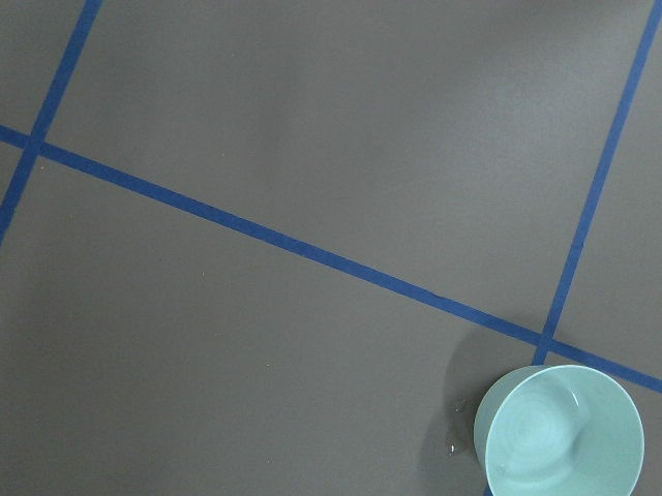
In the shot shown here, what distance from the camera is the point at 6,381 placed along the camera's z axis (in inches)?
12.88

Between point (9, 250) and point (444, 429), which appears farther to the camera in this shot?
point (444, 429)

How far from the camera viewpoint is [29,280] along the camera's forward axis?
1.078 ft

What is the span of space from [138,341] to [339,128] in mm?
210

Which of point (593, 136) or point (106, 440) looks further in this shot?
point (593, 136)

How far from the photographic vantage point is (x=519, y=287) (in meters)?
0.372

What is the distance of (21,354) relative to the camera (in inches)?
12.92

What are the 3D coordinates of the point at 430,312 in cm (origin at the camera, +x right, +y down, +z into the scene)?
(7.5, 4.7, 36.3)

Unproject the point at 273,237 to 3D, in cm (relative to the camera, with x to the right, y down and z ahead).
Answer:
(-4.2, -0.9, 34.9)

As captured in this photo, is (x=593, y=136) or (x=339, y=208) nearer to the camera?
(x=339, y=208)

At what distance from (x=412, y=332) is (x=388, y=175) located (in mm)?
120

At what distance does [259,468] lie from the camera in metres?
0.348

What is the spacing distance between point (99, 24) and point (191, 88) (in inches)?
2.97

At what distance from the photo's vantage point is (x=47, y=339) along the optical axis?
33.0cm

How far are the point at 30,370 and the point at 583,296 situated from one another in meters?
0.411

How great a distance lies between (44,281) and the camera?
1.082 feet

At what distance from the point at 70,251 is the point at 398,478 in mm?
289

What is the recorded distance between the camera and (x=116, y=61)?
13.17 inches

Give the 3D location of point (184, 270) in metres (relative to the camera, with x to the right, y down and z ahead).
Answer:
(-0.104, 0.014, 0.342)

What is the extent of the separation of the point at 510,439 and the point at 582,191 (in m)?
0.201

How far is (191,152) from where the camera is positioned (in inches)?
13.45
